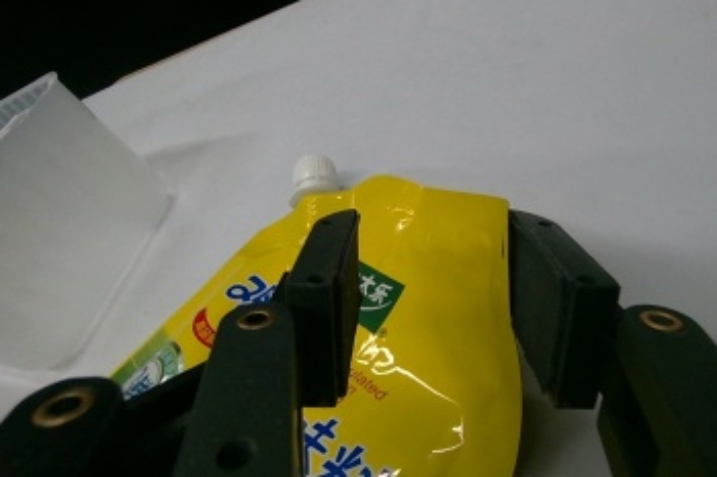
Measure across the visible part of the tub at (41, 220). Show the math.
Physical span: about 14.6 cm
Edge pixels: (66, 89), (66, 365)
Span in pixels = 365 - 89 = 276 px
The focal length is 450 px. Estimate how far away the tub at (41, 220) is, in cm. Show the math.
Distance = focal length * physical span / span in pixels = 450 * 14.6 / 276 = 23.8 cm
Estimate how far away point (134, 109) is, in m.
0.453
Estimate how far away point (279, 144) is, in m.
0.266
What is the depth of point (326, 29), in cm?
33.7
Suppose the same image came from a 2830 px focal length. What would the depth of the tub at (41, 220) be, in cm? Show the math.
Distance = focal length * physical span / span in pixels = 2830 * 14.6 / 276 = 149.7 cm
